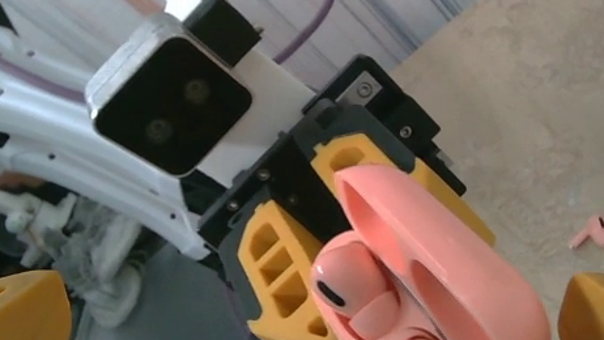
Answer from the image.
Which side edge, right or left, could the pink rounded charging case at (462, 297) reach only after the longer sideways trip?
A. right B. left
=> B
If a hand at the photo's centre retreats from the pink rounded charging case at (462, 297), does it go left or right?
A. left B. right
=> A
